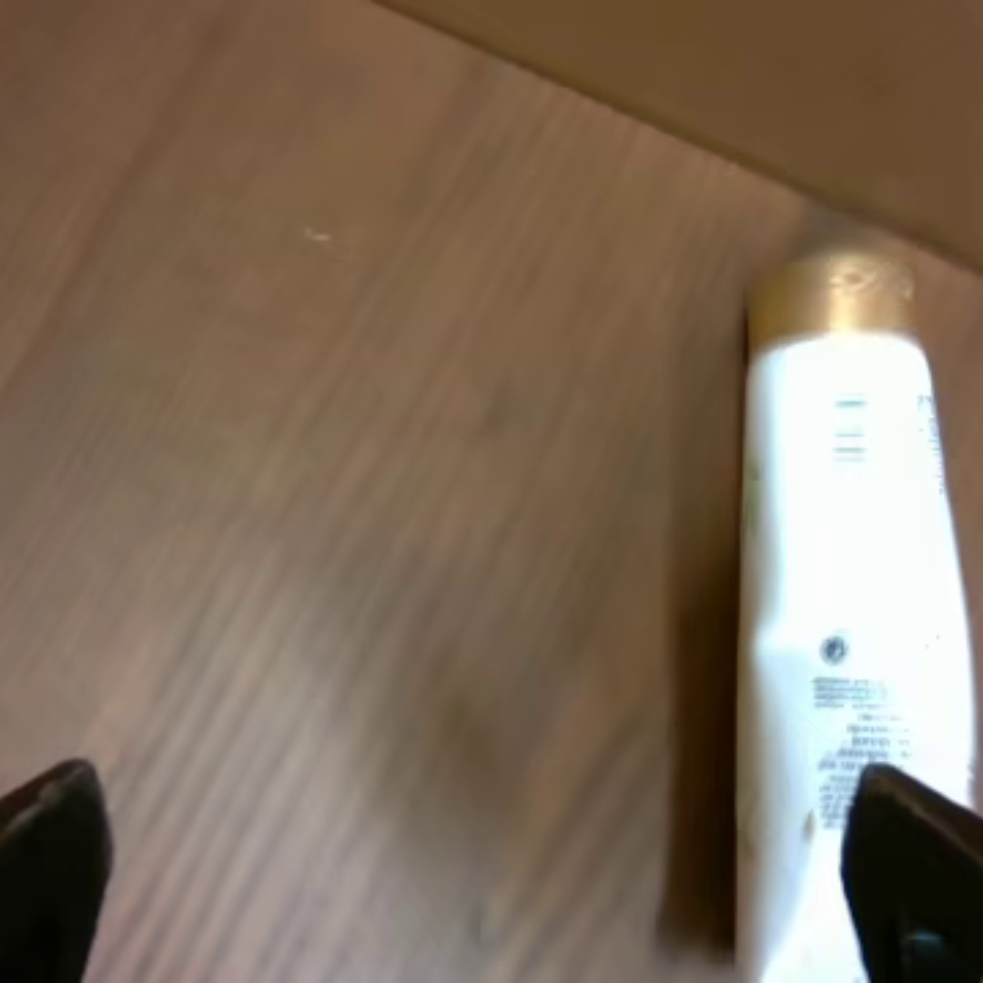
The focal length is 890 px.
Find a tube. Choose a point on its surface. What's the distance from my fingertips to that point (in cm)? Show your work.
Where the fingertips would meet: pixel (470, 813), depth ≈ 9.5 cm
Tube: pixel (853, 664), depth ≈ 22.9 cm
Ahead = object depth - fingertip depth = 22.9 - 9.5 = 13.4 cm
Right of the fingertips ≈ 9.9 cm
Down from the fingertips ≈ 1.1 cm
Straight-line distance = sqrt(ahead^2 + right^2 + down^2) = sqrt(13.4^2 + 9.9^2 + 1.1^2) = 16.7 cm
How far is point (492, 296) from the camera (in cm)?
29.0
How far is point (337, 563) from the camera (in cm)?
27.2
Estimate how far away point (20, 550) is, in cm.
27.1
